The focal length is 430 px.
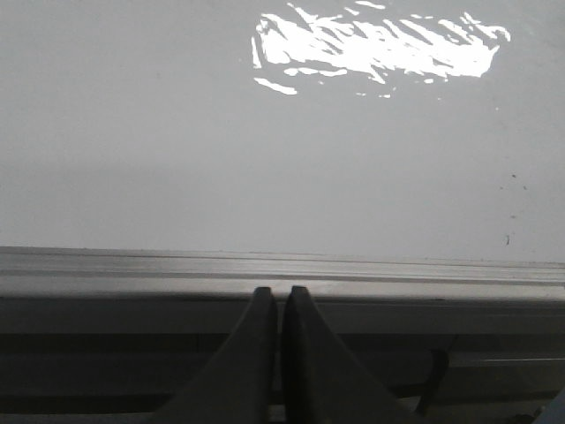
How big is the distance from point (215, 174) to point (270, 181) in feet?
0.081

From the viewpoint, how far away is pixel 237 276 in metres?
0.178

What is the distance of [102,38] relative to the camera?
19.2cm

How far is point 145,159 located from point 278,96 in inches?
2.60

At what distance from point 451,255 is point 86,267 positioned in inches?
6.27

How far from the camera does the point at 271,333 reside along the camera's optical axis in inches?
3.54

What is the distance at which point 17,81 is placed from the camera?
185 millimetres

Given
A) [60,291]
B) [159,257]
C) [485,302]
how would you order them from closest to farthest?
[60,291] → [159,257] → [485,302]

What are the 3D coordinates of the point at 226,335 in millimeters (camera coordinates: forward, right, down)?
(192, -25, 62)

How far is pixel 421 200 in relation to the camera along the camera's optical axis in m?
0.207

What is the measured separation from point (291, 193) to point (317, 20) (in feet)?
0.277

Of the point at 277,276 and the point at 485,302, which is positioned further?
the point at 485,302

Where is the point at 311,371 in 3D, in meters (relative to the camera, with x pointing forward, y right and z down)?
(0.075, 0.005, 0.030)

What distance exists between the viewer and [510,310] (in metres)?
0.209

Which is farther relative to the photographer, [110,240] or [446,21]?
[446,21]

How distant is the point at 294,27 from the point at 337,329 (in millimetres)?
143

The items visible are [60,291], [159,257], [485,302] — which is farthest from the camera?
[485,302]

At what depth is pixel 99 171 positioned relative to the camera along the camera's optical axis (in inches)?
7.26

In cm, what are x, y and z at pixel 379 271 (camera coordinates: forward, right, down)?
(19.6, 4.3, 3.5)

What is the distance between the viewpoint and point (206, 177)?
19.2 cm

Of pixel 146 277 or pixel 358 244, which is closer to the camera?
pixel 146 277

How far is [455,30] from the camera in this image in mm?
220

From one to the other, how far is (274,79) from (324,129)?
0.033 meters
